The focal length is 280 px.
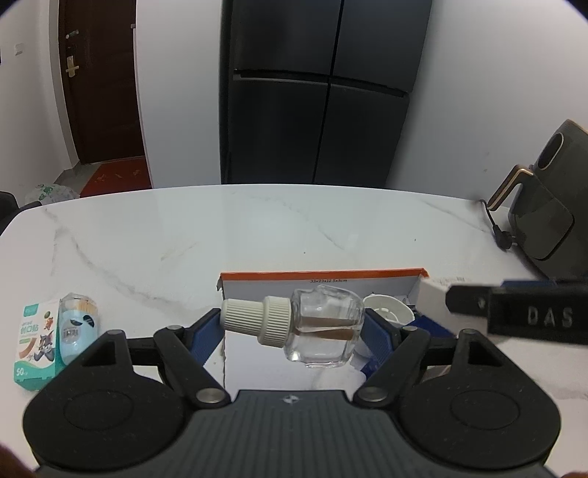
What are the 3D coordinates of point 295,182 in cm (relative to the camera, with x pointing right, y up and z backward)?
(1.1, 34.5, -133.7)

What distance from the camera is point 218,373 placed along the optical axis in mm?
236

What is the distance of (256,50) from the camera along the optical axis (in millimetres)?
859

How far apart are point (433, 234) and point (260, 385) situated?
36.6cm

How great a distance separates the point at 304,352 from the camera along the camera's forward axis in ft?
0.424

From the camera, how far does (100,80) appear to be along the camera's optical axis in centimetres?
135.2

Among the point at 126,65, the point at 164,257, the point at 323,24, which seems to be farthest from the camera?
the point at 126,65

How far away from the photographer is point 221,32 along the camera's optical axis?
771 mm

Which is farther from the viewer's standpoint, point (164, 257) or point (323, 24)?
point (323, 24)

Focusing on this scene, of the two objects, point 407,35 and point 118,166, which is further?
point 118,166

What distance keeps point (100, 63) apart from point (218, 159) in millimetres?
1429

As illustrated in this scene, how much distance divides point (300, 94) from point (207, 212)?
87.1 cm

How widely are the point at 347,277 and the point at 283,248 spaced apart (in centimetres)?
10.9

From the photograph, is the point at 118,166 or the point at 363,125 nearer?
the point at 363,125

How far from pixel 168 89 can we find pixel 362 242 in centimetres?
100.0

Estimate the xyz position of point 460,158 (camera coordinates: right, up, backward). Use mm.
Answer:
(661, 370, -898)

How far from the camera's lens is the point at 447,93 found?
87.4 cm

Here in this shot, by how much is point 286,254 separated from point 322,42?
984mm

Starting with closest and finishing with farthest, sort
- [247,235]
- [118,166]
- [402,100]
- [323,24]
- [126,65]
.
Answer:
[247,235] < [323,24] < [402,100] < [126,65] < [118,166]

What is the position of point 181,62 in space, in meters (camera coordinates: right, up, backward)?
(-0.431, 0.730, -0.811)

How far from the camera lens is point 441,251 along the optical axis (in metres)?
0.397

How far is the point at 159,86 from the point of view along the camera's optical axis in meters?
0.856

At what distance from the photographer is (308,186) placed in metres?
0.479
